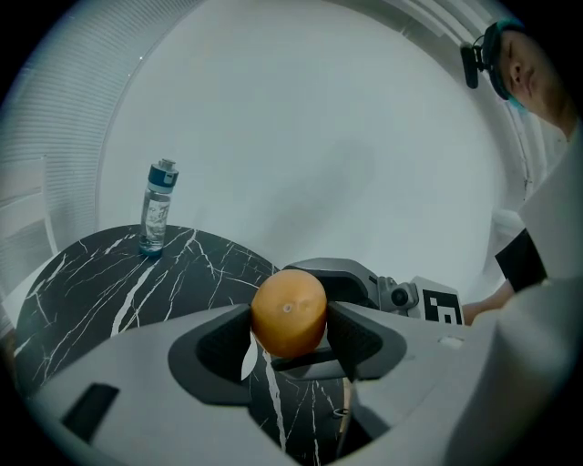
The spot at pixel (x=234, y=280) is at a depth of 405 mm.
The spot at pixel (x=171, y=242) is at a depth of 376 mm.
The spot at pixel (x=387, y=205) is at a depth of 598 mm.
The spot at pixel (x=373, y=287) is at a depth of 143 mm.
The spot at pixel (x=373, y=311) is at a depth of 77 mm.
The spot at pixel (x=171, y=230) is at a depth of 422 mm.
